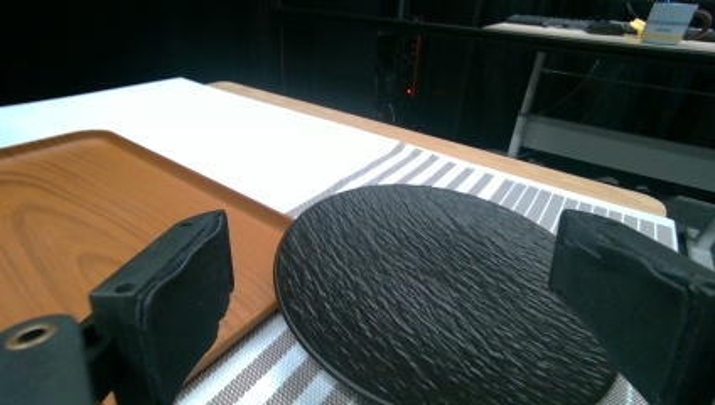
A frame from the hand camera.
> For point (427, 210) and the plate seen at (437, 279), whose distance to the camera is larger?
point (427, 210)
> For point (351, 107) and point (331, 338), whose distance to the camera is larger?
point (351, 107)
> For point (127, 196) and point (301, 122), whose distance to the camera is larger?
point (301, 122)
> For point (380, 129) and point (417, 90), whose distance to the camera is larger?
point (417, 90)
